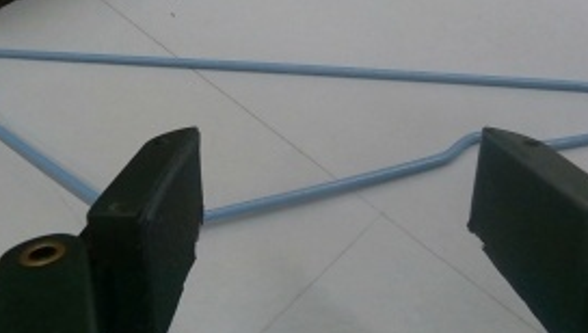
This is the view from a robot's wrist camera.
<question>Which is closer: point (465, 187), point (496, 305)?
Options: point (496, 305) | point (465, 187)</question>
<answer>point (496, 305)</answer>
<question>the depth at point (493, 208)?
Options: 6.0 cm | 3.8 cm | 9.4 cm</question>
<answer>9.4 cm</answer>
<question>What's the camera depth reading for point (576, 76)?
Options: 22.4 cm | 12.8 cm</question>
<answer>22.4 cm</answer>
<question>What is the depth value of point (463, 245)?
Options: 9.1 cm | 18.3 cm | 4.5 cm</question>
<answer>18.3 cm</answer>
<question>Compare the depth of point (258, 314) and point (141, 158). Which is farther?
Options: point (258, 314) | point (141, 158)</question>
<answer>point (258, 314)</answer>
